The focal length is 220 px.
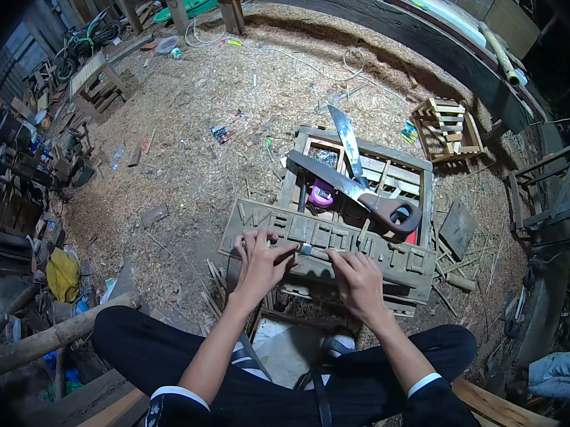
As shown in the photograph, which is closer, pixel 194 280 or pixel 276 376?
pixel 276 376

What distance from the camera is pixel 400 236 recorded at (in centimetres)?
46.6

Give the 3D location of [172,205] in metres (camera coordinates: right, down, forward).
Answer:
(-0.514, -0.040, 0.910)

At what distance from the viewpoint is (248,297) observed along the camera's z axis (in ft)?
1.177

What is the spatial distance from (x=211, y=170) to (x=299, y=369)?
876 mm

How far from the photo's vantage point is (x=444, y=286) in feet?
2.638

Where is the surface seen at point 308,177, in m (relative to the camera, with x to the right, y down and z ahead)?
(0.057, -0.085, 0.516)

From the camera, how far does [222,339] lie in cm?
31.2

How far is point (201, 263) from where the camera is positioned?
865 mm

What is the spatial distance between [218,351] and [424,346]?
1.269ft

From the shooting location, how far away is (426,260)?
0.432 m

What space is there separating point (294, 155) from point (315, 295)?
32.6 cm

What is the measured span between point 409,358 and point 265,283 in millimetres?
300

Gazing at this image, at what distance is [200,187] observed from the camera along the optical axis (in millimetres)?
937

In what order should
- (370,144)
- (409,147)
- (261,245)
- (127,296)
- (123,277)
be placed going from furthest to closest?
1. (409,147)
2. (123,277)
3. (127,296)
4. (370,144)
5. (261,245)

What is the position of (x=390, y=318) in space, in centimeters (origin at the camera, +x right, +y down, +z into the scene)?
(18.5, 18.6, 32.4)

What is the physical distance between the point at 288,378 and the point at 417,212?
2.007 ft

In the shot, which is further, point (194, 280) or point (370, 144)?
point (194, 280)

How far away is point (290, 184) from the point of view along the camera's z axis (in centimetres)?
51.1

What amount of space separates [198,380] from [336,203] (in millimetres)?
467

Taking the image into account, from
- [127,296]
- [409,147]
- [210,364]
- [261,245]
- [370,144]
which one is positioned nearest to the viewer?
[210,364]

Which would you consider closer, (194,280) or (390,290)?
(390,290)

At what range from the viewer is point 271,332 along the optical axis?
0.586 m
